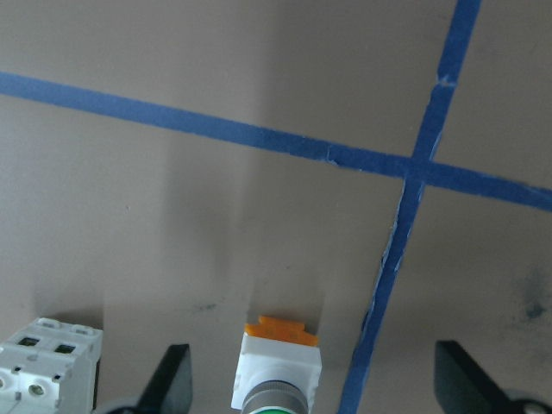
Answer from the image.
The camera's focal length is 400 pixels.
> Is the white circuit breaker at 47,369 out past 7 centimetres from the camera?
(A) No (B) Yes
(B) Yes
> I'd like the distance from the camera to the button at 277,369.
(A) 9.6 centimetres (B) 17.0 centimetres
(B) 17.0 centimetres
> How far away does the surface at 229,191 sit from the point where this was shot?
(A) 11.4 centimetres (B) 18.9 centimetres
(B) 18.9 centimetres
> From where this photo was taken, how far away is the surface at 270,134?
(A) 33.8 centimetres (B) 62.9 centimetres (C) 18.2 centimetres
(C) 18.2 centimetres
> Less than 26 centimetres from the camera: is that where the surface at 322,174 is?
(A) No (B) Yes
(B) Yes
